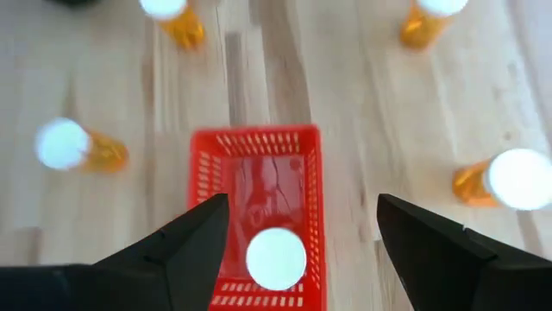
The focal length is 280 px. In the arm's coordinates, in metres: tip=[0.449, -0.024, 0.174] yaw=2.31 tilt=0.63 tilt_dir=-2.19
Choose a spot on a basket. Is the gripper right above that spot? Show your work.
Basket: at (255, 163)
Spot straight below the gripper: (317, 217)
Error right in the image: about -0.063 m
Error up in the image: about 0.055 m
Image right, in the arm's axes = (cos(yaw), sin(yaw)) = (cos(2.31), sin(2.31)) = (-0.674, 0.739)
Image up, in the arm's axes = (-sin(yaw), cos(yaw)) = (-0.739, -0.674)
Move = error right * image right + error up * image up = -0.063 * (-0.674, 0.739) + 0.055 * (-0.739, -0.674) = (0.002, -0.084) m
New position = tip + move = (0.449, -0.024) + (0.002, -0.084) = (0.451, -0.108) m
Length of the move = sqrt(0.002^2 + (-0.084)^2) = 0.084 m
Lined up (within 0.02 m)? 0.084 >= 0.02, so no
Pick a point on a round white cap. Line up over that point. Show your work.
Round white cap: at (518, 175)
Spot straight below the gripper: (317, 217)
Error right in the image: about 0.149 m
Error up in the image: about 0.029 m
Image right, in the arm's axes = (cos(yaw), sin(yaw)) = (cos(2.31), sin(2.31)) = (-0.674, 0.739)
Image up, in the arm's axes = (-sin(yaw), cos(yaw)) = (-0.739, -0.674)
Move = error right * image right + error up * image up = 0.149 * (-0.674, 0.739) + 0.029 * (-0.739, -0.674) = (-0.122, 0.091) m
New position = tip + move = (0.449, -0.024) + (-0.122, 0.091) = (0.327, 0.067) m
Length of the move = sqrt((-0.122)^2 + 0.091^2) = 0.152 m
Lined up to begin with (within 0.02 m)? 0.152 >= 0.02, so no
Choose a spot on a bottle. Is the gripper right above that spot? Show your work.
Bottle: at (171, 12)
Spot straight below the gripper: (317, 217)
Error right in the image: about -0.135 m
Error up in the image: about 0.192 m
Image right, in the arm's axes = (cos(yaw), sin(yaw)) = (cos(2.31), sin(2.31)) = (-0.674, 0.739)
Image up, in the arm's axes = (-sin(yaw), cos(yaw)) = (-0.739, -0.674)
Move = error right * image right + error up * image up = -0.135 * (-0.674, 0.739) + 0.192 * (-0.739, -0.674) = (-0.051, -0.229) m
New position = tip + move = (0.449, -0.024) + (-0.051, -0.229) = (0.398, -0.253) m
Length of the move = sqrt((-0.051)^2 + (-0.229)^2) = 0.235 m
Lined up (within 0.02 m)? 0.235 >= 0.02, so no
